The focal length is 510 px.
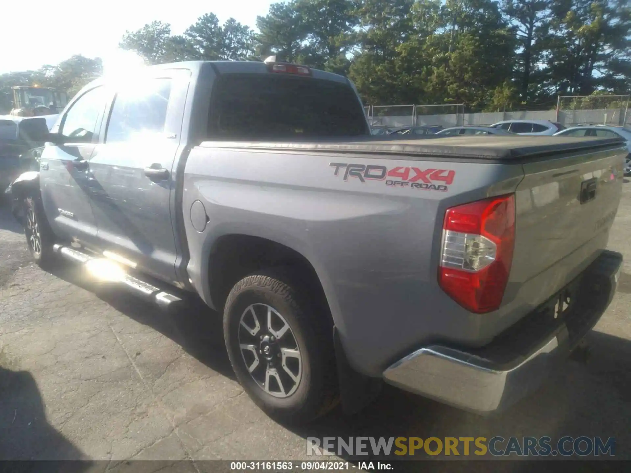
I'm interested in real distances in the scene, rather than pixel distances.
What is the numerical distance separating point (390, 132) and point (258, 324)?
17.8 m

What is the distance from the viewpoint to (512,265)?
202 cm

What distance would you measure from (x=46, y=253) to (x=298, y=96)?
3.58 meters

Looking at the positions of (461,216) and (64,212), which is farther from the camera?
(64,212)

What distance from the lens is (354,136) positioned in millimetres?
4371

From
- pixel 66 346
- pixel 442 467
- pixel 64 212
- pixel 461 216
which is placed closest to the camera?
pixel 461 216

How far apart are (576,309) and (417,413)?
1.10m

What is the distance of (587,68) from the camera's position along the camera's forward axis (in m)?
37.9

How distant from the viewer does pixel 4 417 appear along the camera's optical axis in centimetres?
318

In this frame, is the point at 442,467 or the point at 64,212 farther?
the point at 64,212

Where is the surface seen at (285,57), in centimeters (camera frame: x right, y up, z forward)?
(-282, 1654, 4722)

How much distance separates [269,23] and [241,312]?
159 feet

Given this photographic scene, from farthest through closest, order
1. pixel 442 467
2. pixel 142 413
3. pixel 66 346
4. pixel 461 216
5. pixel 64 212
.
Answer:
pixel 64 212
pixel 66 346
pixel 142 413
pixel 442 467
pixel 461 216

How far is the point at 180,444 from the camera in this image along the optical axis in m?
2.87

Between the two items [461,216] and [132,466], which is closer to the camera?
[461,216]

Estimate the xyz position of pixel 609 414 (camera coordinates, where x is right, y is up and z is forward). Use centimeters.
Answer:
(175, -105, 303)

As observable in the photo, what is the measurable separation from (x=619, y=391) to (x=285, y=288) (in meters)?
2.29

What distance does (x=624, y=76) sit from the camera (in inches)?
1458

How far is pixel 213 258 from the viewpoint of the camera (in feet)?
10.3

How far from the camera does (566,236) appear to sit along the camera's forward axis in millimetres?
2447

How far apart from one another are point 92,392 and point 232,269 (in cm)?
128

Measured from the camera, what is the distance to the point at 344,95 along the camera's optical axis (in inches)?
178

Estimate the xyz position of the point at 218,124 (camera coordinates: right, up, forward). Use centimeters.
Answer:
(-66, 76, 346)
